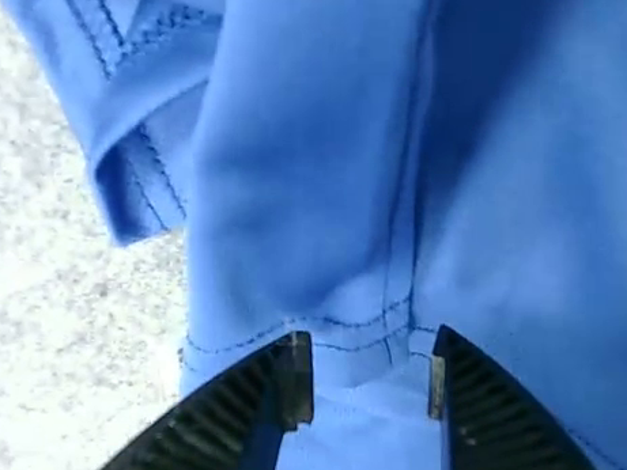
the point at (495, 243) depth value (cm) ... 14.2
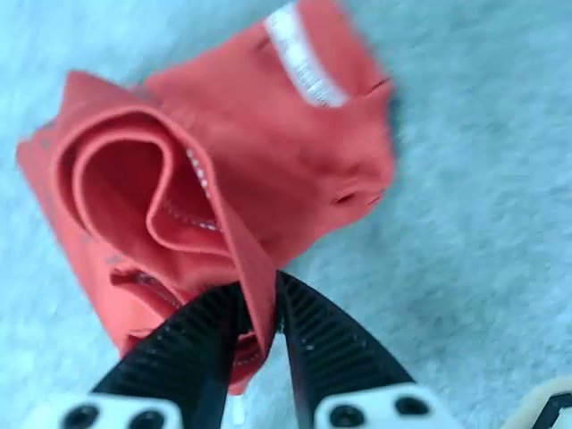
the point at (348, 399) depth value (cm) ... 7.5
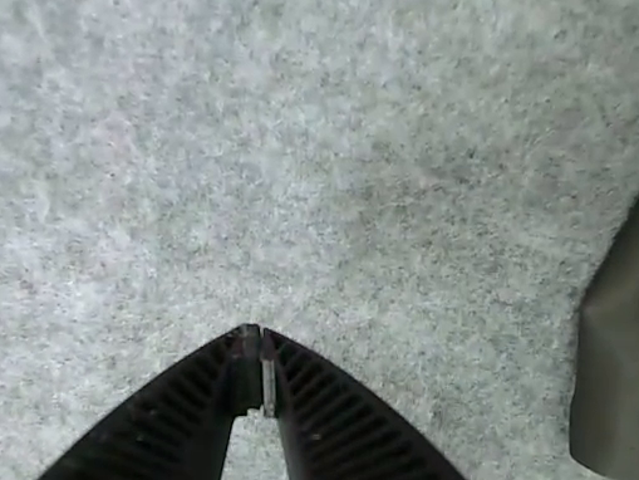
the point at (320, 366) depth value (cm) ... 11.4
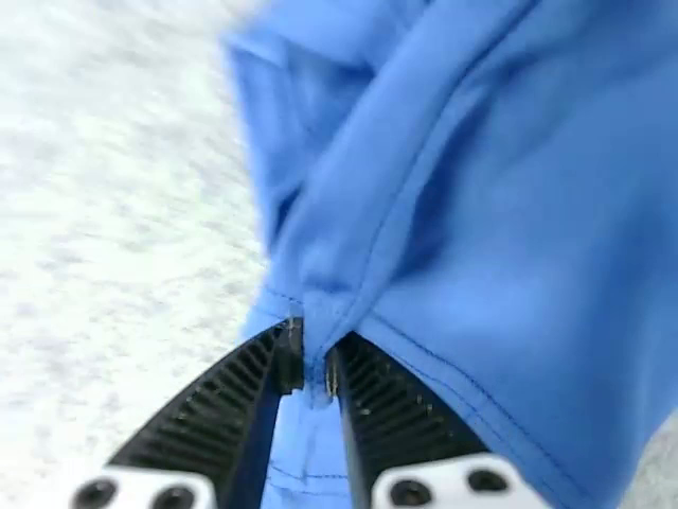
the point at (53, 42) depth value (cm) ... 13.0
